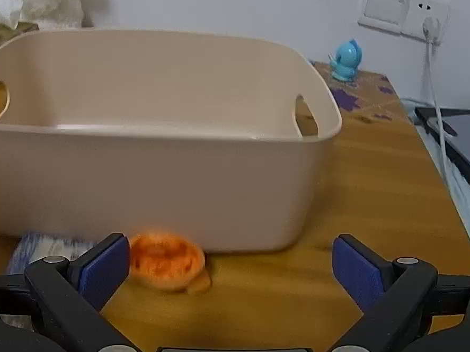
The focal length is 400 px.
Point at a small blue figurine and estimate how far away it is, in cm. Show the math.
Location: (349, 55)
Edges: (338, 80), (352, 39)
Size in the image = √((352 − 338)² + (80 − 39)²) = 43 px
Actual size ≈ 7.5 cm
Depth = focal length × actual size / size in the image = 400 × 7.5 / 43 = 69.8 cm
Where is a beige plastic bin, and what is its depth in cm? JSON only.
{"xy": [90, 103], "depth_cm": 42.7}
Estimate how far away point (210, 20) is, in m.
0.71
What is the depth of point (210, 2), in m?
0.69
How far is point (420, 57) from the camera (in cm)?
70.8
